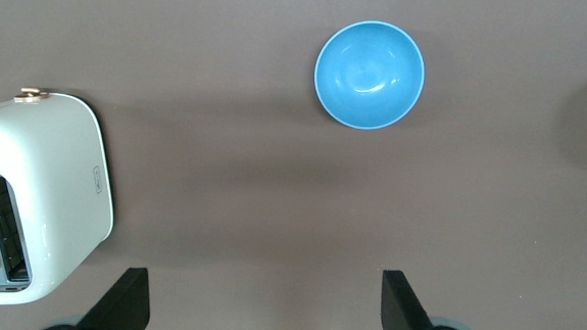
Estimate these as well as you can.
Query: Can you see if the toaster at pixel <34, 196> is left of the fingertips?
[a] Yes
[b] No
Result: a
